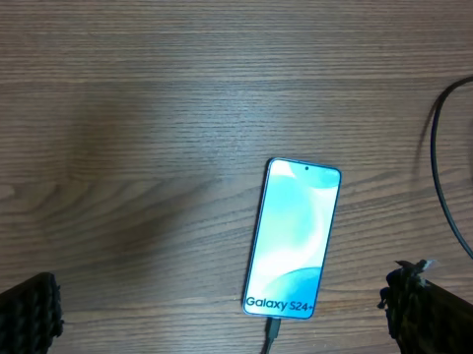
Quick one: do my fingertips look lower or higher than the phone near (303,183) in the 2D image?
In the 2D image, the fingertips appear lower than the phone near (303,183).

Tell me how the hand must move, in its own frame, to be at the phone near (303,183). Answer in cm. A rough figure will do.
Move 9 cm to the right, 7 cm down and 21 cm forward.

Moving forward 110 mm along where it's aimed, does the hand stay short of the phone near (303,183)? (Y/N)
Y

